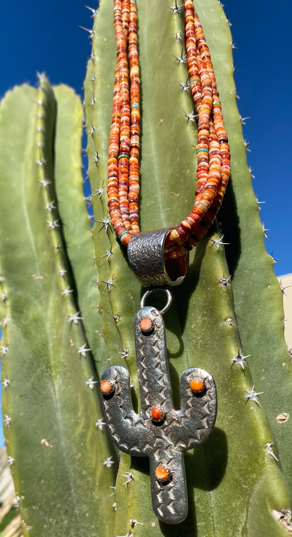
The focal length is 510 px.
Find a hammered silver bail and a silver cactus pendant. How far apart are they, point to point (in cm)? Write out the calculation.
Hammered silver bail: at (155, 260), depth ≈ 16.5 cm
Silver cactus pendant: at (158, 413), depth ≈ 15.7 cm
Offset across the image ≈ 4.7 cm
Depth offset = 16.5 − 15.7 = 0.8 cm
Straight-line distance = √(offset across the image² + depth offset²) = √(4.7² + 0.8²) = 4.8 cm
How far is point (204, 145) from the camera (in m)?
0.182
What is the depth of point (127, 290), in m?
0.182
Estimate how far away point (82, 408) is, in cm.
20.5
